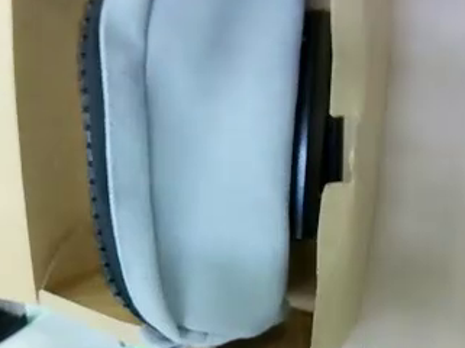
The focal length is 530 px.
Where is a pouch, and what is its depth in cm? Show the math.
Pixel: (197, 128)
Edges: (87, 118), (293, 132)
Apparent size = sqrt((293 - 87)^2 + (132 - 118)^2) = 206 px
True size: about 9.0 cm
Depth = focal length * true size / apparent size = 530 * 9.0 / 206 = 23.2 cm
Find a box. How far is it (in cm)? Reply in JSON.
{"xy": [349, 174], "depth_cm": 20.6}
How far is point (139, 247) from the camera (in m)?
0.23
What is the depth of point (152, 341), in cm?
28.6
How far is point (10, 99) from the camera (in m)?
0.29
